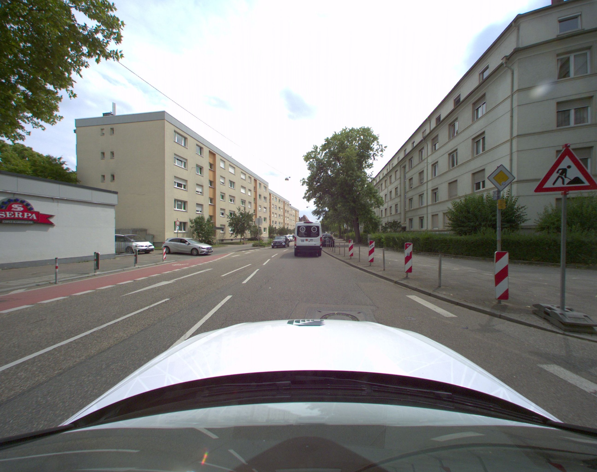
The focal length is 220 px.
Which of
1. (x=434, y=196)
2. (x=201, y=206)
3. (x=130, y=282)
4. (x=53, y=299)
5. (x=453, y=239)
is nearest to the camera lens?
(x=53, y=299)

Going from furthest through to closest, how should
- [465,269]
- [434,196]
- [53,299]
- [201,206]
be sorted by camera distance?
1. [201,206]
2. [434,196]
3. [465,269]
4. [53,299]

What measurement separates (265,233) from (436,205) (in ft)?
142

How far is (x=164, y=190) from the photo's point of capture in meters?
25.9

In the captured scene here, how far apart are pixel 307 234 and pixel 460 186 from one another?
1653 centimetres

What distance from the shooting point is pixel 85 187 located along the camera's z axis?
1314 centimetres

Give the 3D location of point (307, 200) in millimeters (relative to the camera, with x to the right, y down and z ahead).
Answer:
(699, -5330, 35774)

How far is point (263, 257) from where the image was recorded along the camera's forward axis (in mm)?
16135

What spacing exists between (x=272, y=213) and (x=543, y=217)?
67605mm

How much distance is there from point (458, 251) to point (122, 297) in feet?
50.2

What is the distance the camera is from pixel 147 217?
26.2 metres

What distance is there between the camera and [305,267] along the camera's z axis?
10.7 metres

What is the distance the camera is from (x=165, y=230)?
25923mm

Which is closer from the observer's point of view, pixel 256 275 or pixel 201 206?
pixel 256 275

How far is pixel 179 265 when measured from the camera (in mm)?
12661

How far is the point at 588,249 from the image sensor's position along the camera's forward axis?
28.1ft

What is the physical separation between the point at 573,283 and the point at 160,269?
15.3m

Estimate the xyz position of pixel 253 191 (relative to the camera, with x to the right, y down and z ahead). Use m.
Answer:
(-11.51, -9.96, 51.99)

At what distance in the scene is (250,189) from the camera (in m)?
50.5

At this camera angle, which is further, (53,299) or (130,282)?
(130,282)

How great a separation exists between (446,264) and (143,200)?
30.4 metres

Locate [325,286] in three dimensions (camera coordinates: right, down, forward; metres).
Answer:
(0.68, 1.53, 6.70)

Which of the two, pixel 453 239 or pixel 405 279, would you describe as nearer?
pixel 405 279
